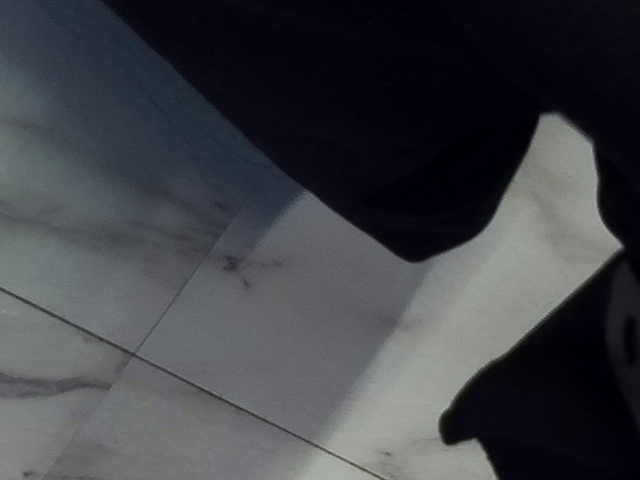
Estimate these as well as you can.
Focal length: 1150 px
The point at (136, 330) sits 35.7 centimetres from the camera.
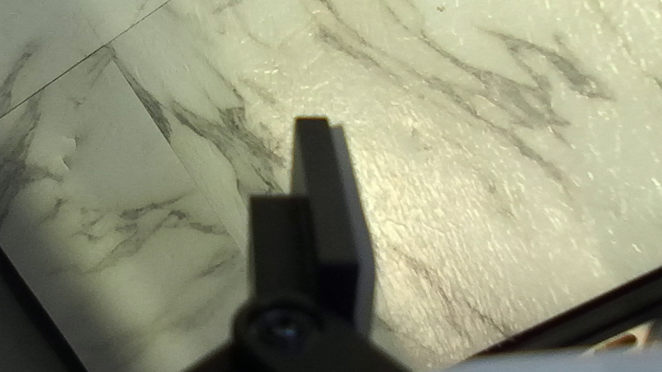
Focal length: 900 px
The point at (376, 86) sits 58.0 centimetres from the camera.
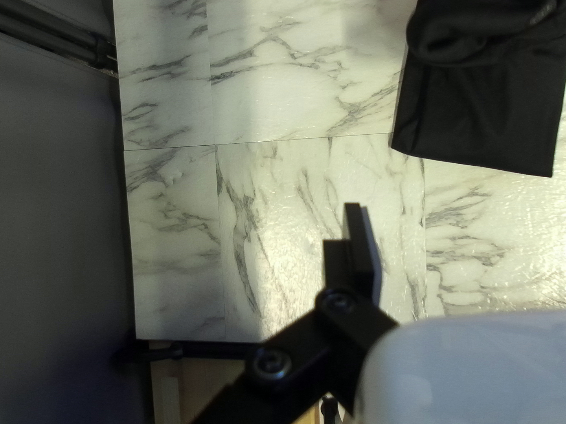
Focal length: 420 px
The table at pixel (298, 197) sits 62.8 centimetres from the camera.
